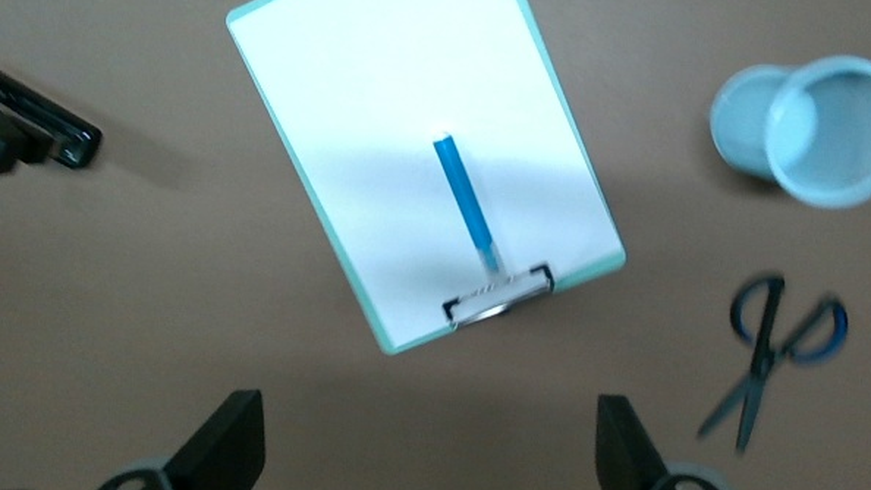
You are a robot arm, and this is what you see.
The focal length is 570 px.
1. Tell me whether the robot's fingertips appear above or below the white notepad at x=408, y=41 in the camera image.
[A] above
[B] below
[B] below
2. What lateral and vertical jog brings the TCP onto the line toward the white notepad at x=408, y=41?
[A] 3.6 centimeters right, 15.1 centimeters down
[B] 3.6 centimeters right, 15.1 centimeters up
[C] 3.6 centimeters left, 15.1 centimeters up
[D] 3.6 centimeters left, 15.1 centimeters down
[C] 3.6 centimeters left, 15.1 centimeters up
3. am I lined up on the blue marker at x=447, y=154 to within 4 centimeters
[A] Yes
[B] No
[B] No
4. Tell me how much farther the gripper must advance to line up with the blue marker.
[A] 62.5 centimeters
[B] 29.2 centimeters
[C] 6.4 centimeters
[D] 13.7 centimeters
[B] 29.2 centimeters
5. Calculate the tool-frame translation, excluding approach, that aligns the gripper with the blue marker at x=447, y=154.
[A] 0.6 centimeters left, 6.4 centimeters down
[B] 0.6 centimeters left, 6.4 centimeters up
[B] 0.6 centimeters left, 6.4 centimeters up
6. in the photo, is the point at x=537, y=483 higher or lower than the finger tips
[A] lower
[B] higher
[A] lower
